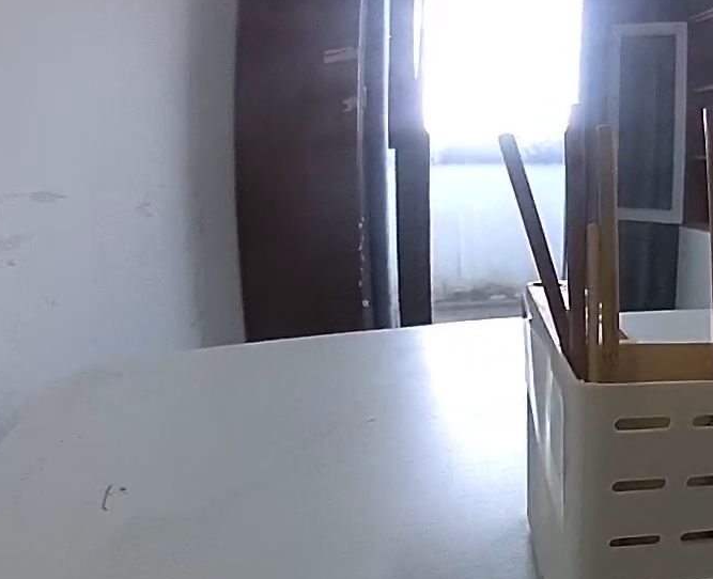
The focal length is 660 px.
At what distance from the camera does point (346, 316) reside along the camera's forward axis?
222.0 centimetres

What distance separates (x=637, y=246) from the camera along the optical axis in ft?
9.276

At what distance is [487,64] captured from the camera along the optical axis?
2962 millimetres

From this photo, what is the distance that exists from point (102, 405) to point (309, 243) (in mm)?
1460

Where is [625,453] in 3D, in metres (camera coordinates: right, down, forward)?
(0.090, 0.055, 0.202)

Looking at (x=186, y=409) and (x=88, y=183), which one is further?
(x=88, y=183)

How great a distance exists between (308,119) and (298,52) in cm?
22.6

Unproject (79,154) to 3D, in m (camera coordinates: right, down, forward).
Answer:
(-0.480, -0.242, 1.033)

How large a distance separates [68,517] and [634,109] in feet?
9.248

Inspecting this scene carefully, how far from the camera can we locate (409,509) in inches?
17.48

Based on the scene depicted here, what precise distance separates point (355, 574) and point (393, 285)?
2790 millimetres

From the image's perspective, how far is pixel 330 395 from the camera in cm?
68.8

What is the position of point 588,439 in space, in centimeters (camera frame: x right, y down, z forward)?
(7.7, 5.0, 20.6)

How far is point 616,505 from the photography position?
207 millimetres

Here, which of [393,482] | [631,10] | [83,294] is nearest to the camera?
[393,482]

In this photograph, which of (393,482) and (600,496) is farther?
(393,482)

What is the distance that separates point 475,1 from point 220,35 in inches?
60.20

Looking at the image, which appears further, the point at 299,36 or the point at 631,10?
the point at 631,10

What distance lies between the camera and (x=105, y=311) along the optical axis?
1.129 meters

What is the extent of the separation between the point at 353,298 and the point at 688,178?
1.528 meters

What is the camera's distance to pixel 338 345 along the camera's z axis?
0.876 meters

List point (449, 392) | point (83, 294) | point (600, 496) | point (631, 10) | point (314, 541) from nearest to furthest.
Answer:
point (600, 496)
point (314, 541)
point (449, 392)
point (83, 294)
point (631, 10)

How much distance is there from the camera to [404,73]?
297.2cm
